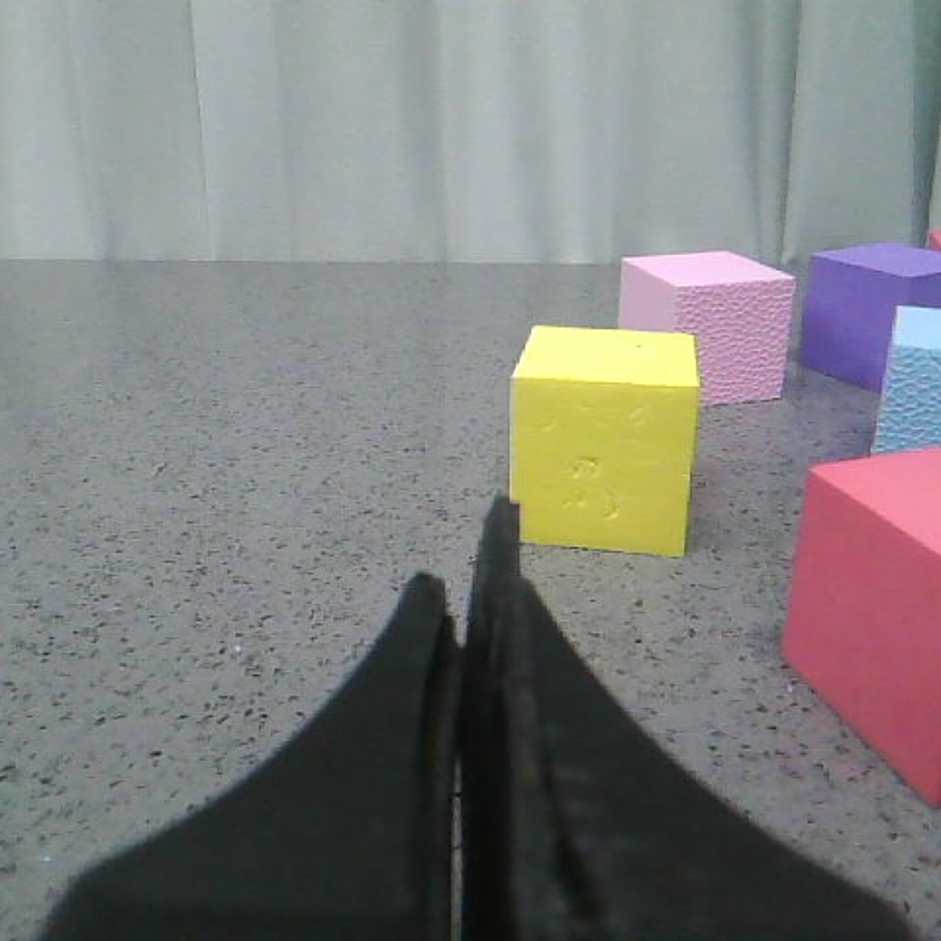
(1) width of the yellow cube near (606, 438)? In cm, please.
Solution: It's about 6.0 centimeters across.
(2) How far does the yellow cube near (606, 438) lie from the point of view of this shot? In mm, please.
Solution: Around 313 millimeters.
